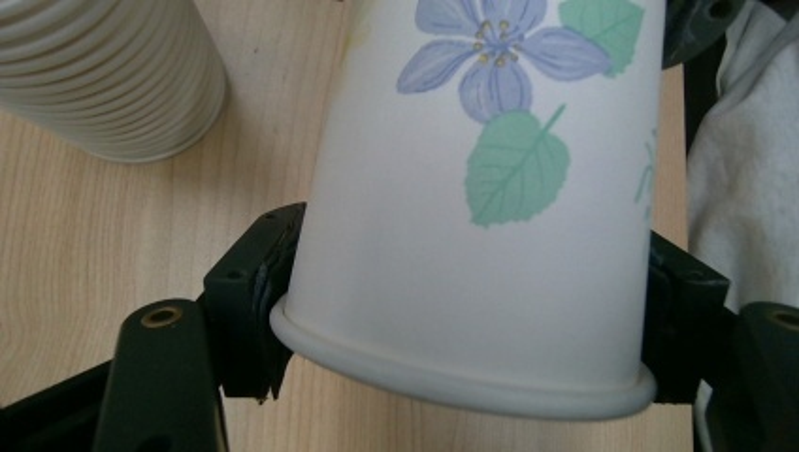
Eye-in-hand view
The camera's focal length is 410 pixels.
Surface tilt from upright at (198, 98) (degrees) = 0
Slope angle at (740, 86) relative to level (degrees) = 85
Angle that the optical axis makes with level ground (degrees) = 78
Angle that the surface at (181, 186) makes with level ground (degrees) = 0
